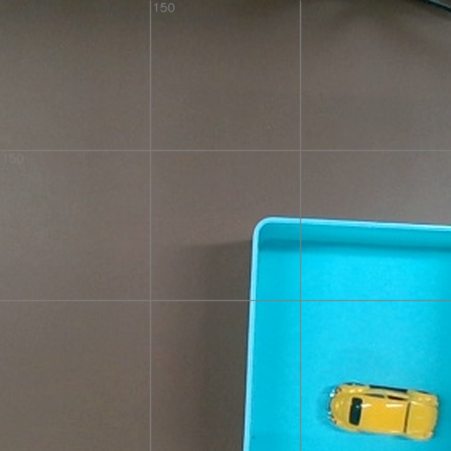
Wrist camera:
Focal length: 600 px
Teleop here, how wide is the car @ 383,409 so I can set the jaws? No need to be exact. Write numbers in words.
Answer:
five centimetres
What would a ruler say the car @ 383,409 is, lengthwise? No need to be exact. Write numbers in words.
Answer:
ten centimetres
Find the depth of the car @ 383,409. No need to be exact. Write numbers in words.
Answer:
fifty-seven centimetres
